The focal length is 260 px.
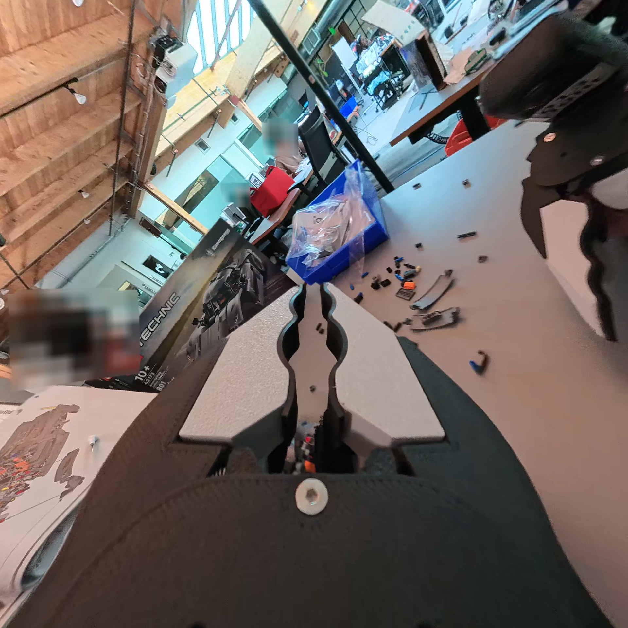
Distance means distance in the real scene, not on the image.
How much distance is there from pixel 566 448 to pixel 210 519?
0.24m

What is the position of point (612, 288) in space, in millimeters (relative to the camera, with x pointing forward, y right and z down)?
(219, 248, -21)

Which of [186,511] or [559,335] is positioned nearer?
[186,511]

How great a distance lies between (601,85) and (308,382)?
1.390 ft

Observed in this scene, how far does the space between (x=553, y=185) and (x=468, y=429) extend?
0.730ft

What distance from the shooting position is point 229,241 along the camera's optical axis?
0.60 meters

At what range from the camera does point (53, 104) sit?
344.1 centimetres

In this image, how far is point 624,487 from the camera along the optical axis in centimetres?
15.7

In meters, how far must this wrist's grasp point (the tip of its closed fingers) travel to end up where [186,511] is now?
0.12

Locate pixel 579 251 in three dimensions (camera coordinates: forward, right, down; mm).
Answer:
(178, 180, -42)

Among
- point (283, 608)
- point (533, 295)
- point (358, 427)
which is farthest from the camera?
point (533, 295)

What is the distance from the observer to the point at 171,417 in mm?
68

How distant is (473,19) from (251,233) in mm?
2818

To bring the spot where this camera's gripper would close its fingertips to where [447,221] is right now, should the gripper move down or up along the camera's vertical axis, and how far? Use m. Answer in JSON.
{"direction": "up", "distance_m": 0.134}

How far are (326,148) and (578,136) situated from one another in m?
2.58

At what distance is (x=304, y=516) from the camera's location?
0.05 meters

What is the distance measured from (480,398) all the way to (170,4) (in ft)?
18.16

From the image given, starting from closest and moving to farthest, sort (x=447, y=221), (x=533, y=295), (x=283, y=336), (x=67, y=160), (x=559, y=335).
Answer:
1. (x=283, y=336)
2. (x=559, y=335)
3. (x=533, y=295)
4. (x=447, y=221)
5. (x=67, y=160)

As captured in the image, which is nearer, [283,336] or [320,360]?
[283,336]

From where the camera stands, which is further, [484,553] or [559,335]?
[559,335]

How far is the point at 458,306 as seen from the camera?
1.040 ft

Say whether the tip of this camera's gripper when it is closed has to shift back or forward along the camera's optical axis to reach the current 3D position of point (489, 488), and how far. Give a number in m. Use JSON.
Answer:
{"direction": "back", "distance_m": 0.098}

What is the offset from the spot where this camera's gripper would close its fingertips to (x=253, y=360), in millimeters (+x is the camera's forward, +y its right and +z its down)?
(-67, -20, 30)

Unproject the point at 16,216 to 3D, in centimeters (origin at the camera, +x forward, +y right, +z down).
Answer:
(425.1, -479.4, -157.5)

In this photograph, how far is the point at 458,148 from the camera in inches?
68.48

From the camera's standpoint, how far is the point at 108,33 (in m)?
3.19

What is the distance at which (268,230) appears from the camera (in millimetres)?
2463
